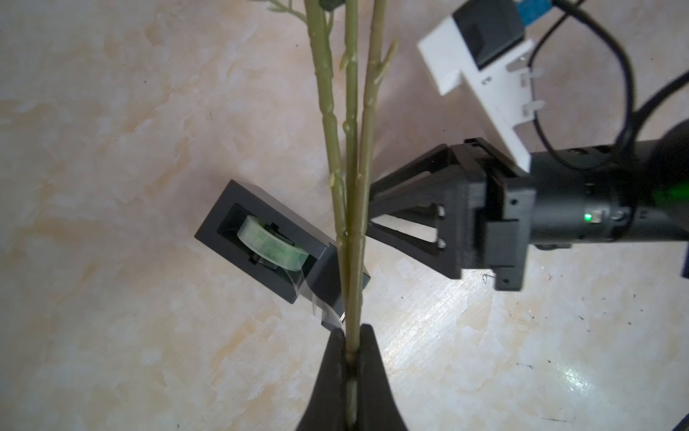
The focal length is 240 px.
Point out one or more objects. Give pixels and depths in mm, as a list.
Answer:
- black oblong tape dispenser (223,223): 159 mm

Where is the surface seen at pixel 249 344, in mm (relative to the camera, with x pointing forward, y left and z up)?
(211, 85, -113)

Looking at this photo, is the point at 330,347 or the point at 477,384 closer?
the point at 330,347

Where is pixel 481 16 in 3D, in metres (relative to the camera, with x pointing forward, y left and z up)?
(0.114, -0.064, 0.084)

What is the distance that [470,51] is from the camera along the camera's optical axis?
0.119 meters

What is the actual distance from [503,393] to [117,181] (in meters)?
0.390

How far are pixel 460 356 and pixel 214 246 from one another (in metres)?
0.230

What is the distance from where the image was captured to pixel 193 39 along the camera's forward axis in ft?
0.689

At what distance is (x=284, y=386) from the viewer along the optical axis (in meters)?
0.213

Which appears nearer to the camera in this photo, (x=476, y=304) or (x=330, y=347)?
(x=330, y=347)

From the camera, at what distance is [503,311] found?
0.227m

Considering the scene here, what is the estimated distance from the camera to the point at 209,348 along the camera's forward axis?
0.686 ft

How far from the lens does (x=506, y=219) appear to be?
126 millimetres

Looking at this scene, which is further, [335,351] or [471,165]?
[471,165]

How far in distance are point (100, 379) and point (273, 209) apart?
0.702 feet

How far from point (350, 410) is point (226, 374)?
19.0 cm

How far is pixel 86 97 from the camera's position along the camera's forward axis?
204 mm

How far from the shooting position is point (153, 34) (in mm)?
208
